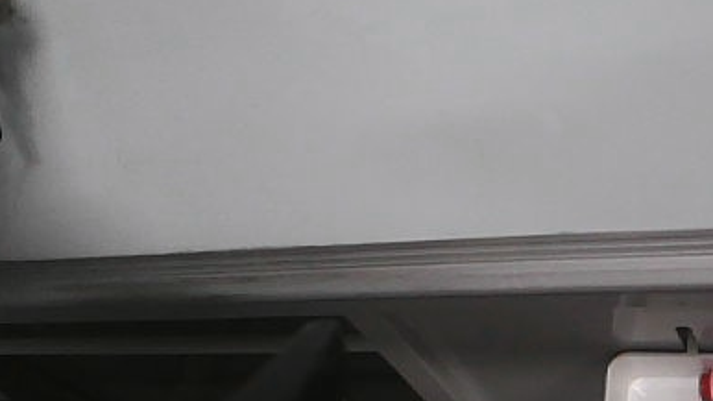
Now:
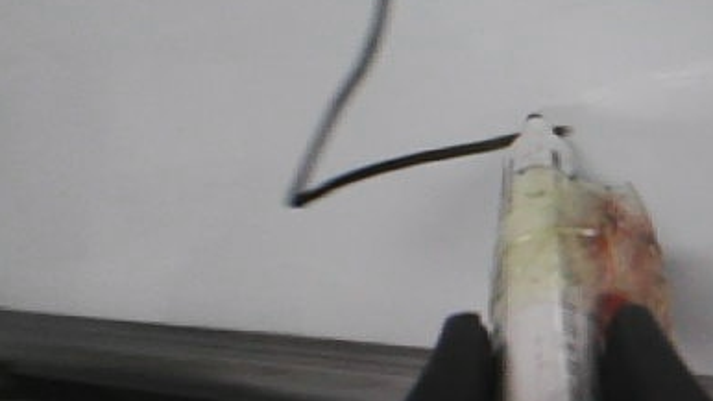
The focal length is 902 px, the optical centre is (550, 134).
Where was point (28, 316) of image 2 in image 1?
[27, 267]
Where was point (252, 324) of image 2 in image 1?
[232, 244]
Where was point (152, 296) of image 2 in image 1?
[142, 233]
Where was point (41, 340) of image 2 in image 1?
[42, 285]
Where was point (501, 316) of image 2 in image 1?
moved
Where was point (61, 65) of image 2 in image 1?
[54, 44]
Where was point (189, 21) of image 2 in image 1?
out of view
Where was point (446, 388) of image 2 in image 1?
on the gripper
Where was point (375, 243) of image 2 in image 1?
[333, 163]
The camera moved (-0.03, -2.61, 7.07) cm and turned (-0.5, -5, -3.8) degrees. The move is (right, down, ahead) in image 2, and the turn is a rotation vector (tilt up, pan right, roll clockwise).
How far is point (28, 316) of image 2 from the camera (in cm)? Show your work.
In image 1: (27, 267)
Lens distortion: small
With the camera's turn undone = (27, 267) rotated by (0.5, 5, 3.8) degrees = (121, 222)
Parallax in y = 222 − 316 = -94 px
Pixels from centre = 222 − 134 = 88 px
Depth = (focal length × move down − pixels from centre × move ahead) / parallax = (902 × (-2.61) − 88 × 7.07) / (-94) = (-2354.22 − 622.16) / (-94) = -2976.38 / (-94) = 31.7 cm
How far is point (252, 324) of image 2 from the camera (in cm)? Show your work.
In image 1: (232, 244)
Lens distortion: small
With the camera's turn undone = (232, 244) rotated by (0.5, 5, 3.8) degrees = (312, 215)
Parallax in y = 215 − 324 = -109 px
Pixels from centre = 215 − 134 = 81 px
Depth = (focal length × move down − pixels from centre × move ahead) / parallax = (902 × (-2.61) − 81 × 7.07) / (-109) = (-2354.22 − 572.67) / (-109) = -2926.89 / (-109) = 26.9 cm
